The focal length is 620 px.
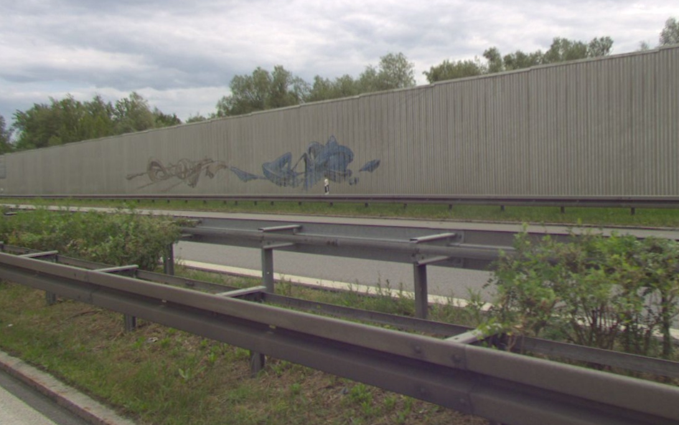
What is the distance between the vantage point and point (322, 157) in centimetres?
2680

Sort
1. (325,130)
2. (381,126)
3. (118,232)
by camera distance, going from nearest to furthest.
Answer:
(118,232) → (381,126) → (325,130)

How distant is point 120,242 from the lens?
7377 mm

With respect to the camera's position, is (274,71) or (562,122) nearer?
(562,122)

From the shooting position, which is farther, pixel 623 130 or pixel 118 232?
pixel 623 130

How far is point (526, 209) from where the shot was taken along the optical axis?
17.5 meters

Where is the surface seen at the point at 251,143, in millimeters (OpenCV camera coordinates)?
(-4234, -3323, 30955)

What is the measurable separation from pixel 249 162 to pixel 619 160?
62.7 ft

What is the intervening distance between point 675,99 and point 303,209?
47.1 feet

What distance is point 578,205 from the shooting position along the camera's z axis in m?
15.7

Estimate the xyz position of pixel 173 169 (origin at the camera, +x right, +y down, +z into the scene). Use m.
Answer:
(-9.59, -2.50, 37.65)

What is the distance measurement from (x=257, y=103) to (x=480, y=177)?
1856 inches

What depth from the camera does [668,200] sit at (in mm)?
13931

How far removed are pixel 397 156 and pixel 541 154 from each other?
626 cm

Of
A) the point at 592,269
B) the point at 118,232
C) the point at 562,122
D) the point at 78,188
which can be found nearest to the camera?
the point at 592,269

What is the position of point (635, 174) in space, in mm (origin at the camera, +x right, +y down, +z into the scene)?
(8163, -1017, 16348)

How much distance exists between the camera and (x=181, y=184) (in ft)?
121

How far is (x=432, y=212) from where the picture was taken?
19884mm

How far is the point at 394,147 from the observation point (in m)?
23.3

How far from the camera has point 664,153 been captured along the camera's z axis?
1568 cm

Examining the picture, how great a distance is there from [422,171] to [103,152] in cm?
3086

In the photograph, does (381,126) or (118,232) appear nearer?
(118,232)

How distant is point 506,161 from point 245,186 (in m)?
15.8
